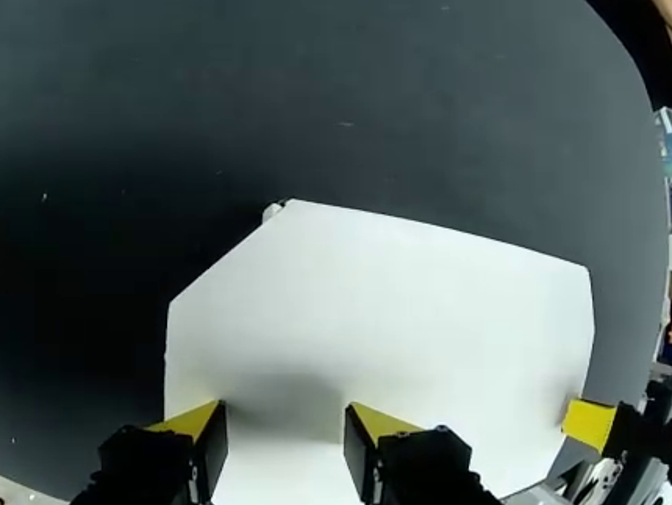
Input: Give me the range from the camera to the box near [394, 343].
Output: 0.114 meters.
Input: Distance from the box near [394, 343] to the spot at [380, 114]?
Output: 0.118 meters.
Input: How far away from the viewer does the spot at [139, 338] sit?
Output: 0.128 meters.
